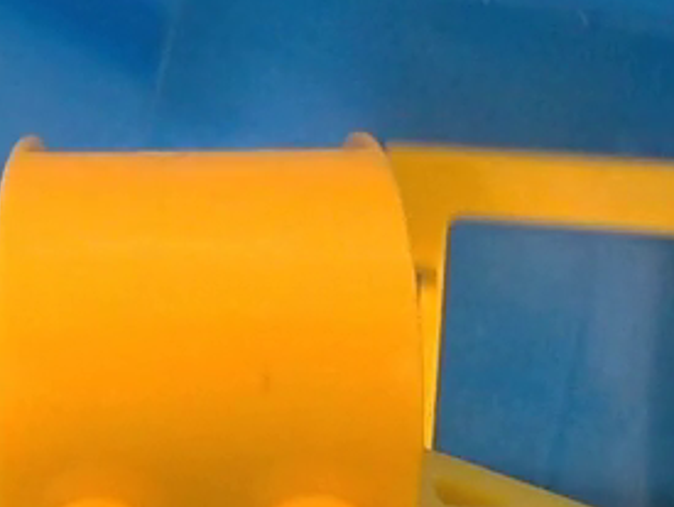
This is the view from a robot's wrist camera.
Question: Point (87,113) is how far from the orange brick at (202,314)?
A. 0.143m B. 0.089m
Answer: B

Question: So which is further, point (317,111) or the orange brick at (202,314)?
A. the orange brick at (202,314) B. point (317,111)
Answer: B

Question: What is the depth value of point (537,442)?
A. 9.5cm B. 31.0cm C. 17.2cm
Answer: C

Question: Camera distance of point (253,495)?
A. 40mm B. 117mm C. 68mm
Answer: C

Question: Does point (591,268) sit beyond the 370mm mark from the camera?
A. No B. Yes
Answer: A

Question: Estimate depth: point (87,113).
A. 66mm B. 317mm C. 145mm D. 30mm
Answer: C

